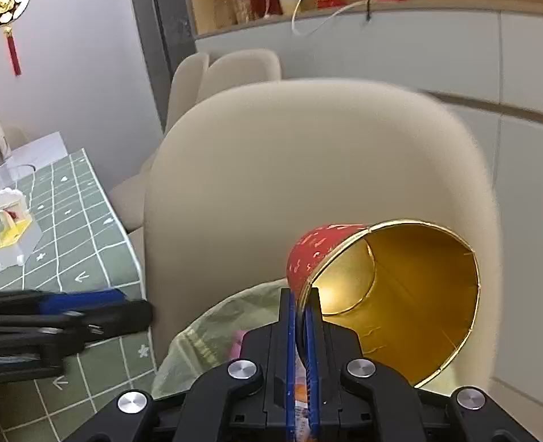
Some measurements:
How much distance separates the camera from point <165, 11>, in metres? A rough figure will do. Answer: ~1.51 metres.
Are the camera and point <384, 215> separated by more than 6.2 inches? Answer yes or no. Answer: Yes.
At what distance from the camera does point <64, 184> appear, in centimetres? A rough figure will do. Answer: ~57 centimetres.
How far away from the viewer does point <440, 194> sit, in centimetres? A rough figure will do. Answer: ~25 centimetres.
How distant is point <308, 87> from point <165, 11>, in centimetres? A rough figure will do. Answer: ~162 centimetres.
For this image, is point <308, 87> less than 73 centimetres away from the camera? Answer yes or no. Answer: Yes.
